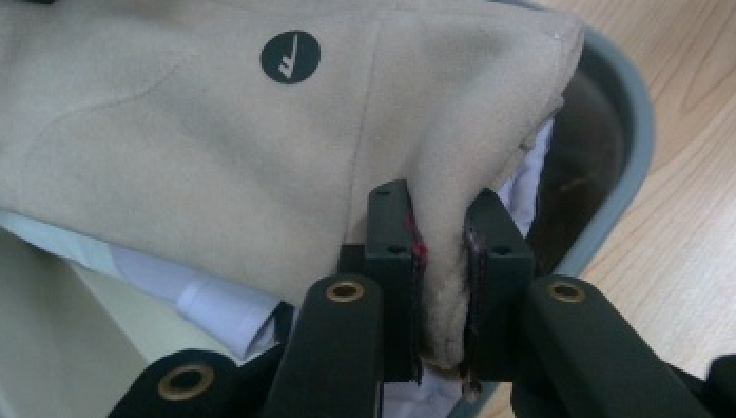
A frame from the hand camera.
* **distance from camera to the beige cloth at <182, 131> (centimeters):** 12
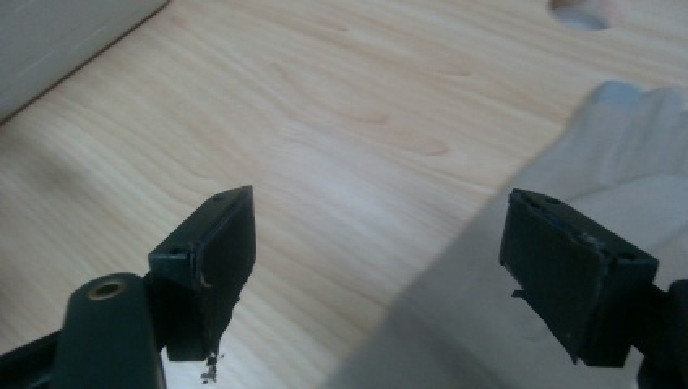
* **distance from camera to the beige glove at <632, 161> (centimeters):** 18
